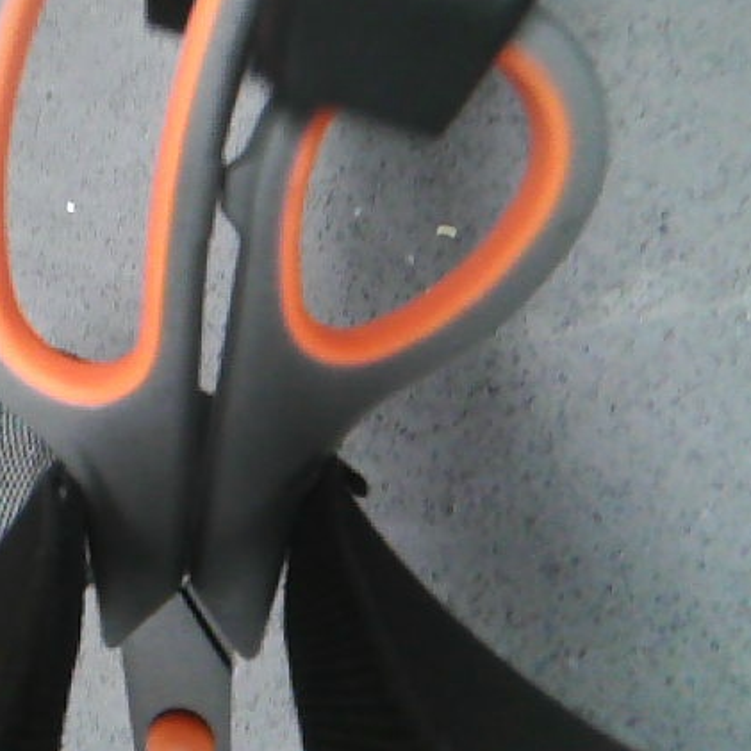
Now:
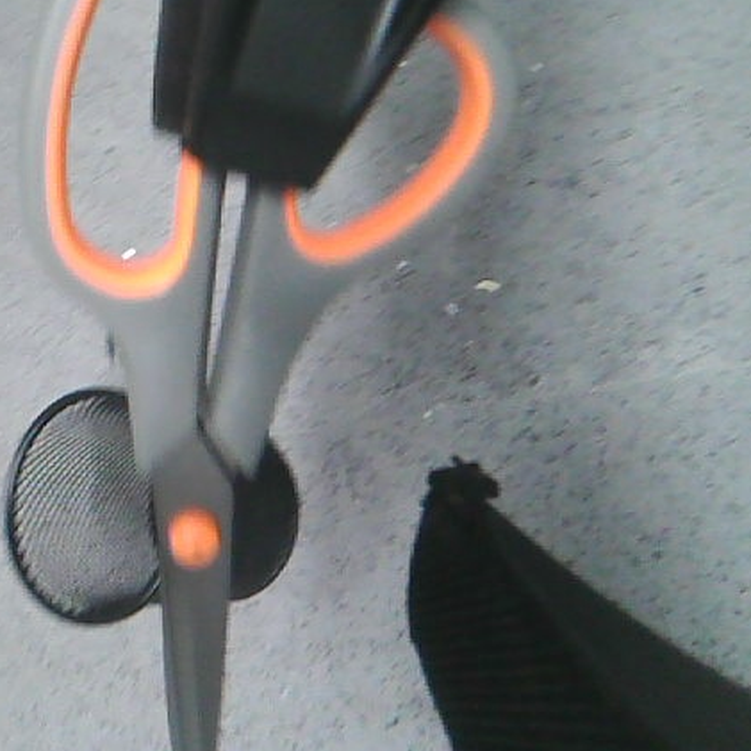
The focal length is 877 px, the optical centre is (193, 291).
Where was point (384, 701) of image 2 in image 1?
hidden
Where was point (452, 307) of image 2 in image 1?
[409, 256]
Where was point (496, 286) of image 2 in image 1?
[454, 231]
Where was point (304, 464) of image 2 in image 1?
hidden
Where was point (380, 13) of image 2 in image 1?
moved
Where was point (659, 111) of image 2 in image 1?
[623, 41]
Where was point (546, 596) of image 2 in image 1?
on the gripper
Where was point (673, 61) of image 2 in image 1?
out of view
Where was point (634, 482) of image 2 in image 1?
[597, 433]
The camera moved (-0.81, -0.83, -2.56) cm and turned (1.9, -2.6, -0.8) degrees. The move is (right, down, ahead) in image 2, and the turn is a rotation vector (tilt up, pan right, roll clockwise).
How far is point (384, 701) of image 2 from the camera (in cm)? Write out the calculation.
Same point in image 1: hidden, so can't triangulate
Estimated depth ~ 34.6 cm
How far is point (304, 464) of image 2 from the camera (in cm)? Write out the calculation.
Same point in image 1: hidden, so can't triangulate
Estimated depth ~ 38.8 cm
